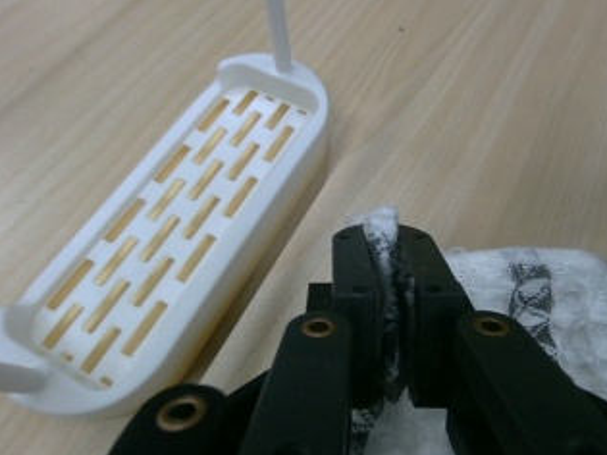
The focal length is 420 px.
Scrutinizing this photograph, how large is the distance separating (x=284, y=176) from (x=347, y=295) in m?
0.099

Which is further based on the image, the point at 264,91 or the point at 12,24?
the point at 12,24

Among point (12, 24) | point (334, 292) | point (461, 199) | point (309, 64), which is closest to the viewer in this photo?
point (334, 292)

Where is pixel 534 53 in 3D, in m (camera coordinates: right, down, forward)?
(0.130, -0.099, 0.224)

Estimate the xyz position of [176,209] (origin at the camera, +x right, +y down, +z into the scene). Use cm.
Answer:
(-5.3, -0.8, 18.1)

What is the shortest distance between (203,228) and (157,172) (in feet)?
0.119

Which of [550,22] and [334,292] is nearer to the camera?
[334,292]

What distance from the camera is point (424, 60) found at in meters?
0.226

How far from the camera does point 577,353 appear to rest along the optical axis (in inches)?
3.50

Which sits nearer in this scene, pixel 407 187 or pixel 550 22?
pixel 407 187

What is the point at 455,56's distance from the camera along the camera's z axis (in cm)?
22.6

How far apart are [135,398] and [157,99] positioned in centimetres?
15.0

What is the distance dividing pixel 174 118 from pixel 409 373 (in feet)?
0.602

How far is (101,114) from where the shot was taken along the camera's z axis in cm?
22.3

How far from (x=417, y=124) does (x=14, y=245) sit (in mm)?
192

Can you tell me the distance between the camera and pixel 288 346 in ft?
0.216

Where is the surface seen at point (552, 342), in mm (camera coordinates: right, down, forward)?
(57, 26, 90)

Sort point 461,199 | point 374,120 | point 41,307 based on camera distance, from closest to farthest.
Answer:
point 41,307, point 461,199, point 374,120

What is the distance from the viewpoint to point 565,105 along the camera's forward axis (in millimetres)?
206

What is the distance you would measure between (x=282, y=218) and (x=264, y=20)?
13.6 cm

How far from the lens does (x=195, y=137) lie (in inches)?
7.75

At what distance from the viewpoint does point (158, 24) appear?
25.2cm

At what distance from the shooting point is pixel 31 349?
5.87 inches
